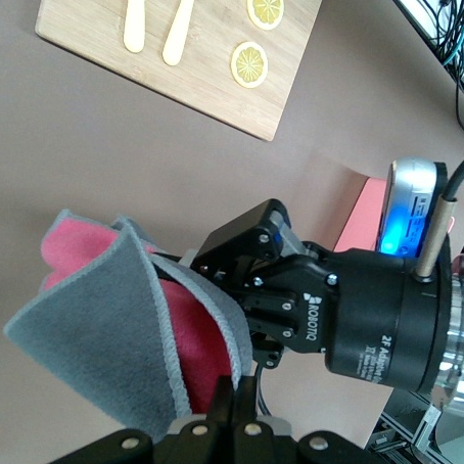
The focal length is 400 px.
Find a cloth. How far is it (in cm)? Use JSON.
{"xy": [124, 327], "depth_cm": 18.1}
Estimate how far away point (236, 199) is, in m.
0.656
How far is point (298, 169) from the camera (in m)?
0.718
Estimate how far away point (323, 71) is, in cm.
67.1
